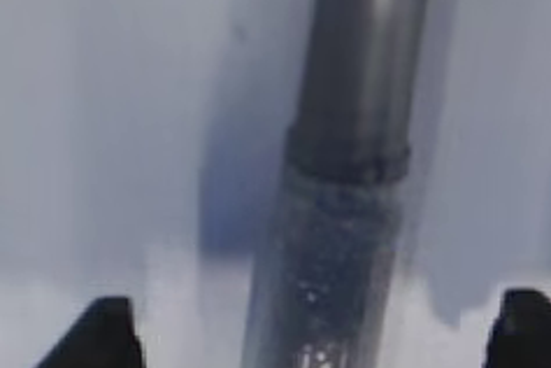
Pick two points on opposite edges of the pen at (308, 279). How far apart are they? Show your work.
Real size ≈ 1.5 cm
Edges: (257, 270), (386, 293)
Size in pixels = √((386 − 257)² + (293 − 270)²) = 131 px
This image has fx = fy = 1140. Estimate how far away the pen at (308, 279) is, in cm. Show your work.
Depth = focal length × real size ÷ size in pixels = 1140 × 1.5 ÷ 131 = 13.1 cm
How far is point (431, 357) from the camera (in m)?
0.142
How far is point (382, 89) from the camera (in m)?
0.121
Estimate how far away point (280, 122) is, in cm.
13.3
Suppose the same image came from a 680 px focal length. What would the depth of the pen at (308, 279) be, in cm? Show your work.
Depth = focal length × real size ÷ size in pixels = 680 × 1.5 ÷ 131 = 7.8 cm
